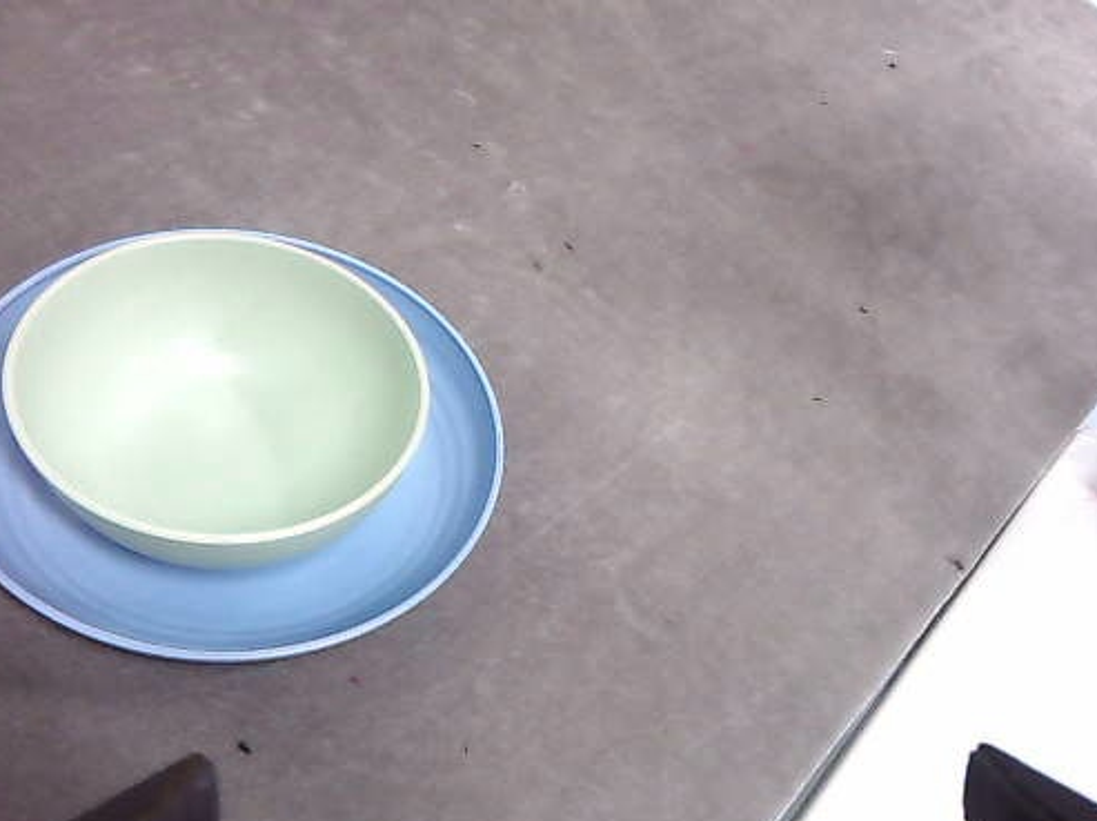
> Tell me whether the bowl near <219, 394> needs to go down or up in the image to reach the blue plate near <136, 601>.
down
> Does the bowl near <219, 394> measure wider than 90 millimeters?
yes
